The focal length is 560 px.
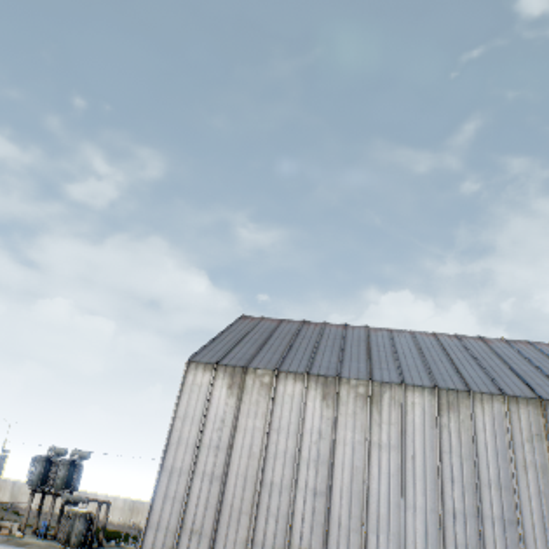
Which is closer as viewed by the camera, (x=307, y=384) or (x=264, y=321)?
(x=307, y=384)

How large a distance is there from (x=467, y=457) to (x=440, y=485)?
1.74 meters

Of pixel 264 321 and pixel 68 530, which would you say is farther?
pixel 68 530

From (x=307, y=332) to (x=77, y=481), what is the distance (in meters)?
30.3

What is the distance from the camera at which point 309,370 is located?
27045mm

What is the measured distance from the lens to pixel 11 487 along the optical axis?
70359 millimetres

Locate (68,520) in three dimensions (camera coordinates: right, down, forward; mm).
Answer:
(-16733, 19801, 45757)

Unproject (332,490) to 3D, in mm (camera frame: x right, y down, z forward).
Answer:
(2256, 8777, 23500)

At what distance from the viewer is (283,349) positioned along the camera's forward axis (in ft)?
101

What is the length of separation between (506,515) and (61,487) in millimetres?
41015

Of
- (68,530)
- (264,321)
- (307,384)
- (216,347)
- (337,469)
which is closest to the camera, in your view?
(337,469)

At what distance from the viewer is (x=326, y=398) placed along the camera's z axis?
25721 mm

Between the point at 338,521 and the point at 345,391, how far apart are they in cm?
542

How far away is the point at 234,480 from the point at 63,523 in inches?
1163

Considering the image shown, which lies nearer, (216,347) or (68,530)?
(216,347)

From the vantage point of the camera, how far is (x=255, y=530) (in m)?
22.8

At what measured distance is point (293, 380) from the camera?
2631cm

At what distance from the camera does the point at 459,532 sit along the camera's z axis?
2234 centimetres

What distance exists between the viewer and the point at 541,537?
22067 millimetres

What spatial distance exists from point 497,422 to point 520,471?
2.02 metres

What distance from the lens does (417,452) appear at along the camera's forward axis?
2411 cm

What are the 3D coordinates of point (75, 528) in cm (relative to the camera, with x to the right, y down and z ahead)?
(-1611, 2042, 4564)

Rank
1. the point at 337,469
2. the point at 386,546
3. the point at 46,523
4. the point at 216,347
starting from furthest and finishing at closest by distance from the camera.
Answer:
the point at 46,523, the point at 216,347, the point at 337,469, the point at 386,546
